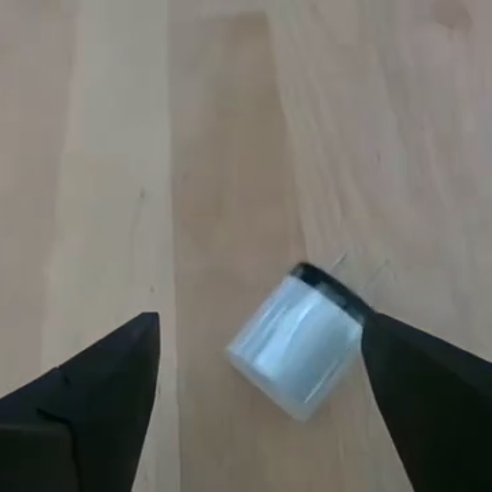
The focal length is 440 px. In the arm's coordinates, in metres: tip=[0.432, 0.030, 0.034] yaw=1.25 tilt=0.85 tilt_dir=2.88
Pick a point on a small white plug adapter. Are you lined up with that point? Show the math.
Small white plug adapter: at (297, 346)
Where the gripper would land if lowered straight down: (259, 341)
Error right in the image ≈ 0.010 m
Error up in the image ≈ -0.002 m
Image right, in the arm's axes = (cos(yaw), sin(yaw)) = (cos(1.25), sin(1.25)) = (0.315, 0.949)
Image up, in the arm's axes = (-sin(yaw), cos(yaw)) = (-0.949, 0.315)
Move = error right × image right + error up × image up = 0.010 × (0.315, 0.949) + (-0.002) × (-0.949, 0.315) = (0.005, 0.009) m
Goal = tip + move = (0.432, 0.030) + (0.005, 0.009) = (0.437, 0.039) m
Length of the move = √(0.005² + 0.009²) = 0.010 m
Lined up (within 0.02 m)? 0.010 < 0.02, so yes
